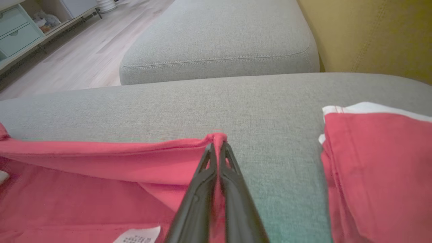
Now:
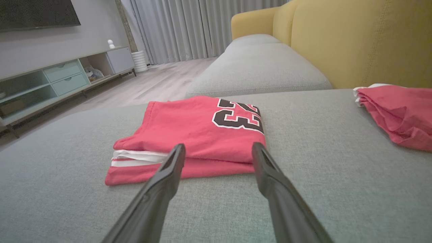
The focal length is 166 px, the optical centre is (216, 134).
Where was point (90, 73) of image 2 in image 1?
[42, 20]
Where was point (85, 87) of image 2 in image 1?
[39, 41]
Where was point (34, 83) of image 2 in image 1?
out of view
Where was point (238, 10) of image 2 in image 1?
out of view
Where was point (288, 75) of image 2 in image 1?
[254, 36]
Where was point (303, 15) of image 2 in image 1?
out of view
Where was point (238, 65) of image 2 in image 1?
[194, 13]
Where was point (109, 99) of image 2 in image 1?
[69, 54]
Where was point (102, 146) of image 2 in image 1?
out of view
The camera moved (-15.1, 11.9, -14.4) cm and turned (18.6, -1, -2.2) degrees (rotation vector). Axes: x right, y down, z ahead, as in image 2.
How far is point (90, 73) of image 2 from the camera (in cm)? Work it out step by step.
Match in image 1: (42, 20)
Lens distortion: too large to triangulate
Estimated depth: about 225.8 cm
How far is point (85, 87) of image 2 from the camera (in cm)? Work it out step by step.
Match in image 1: (39, 41)
Lens distortion: too large to triangulate
Estimated depth: about 198.5 cm
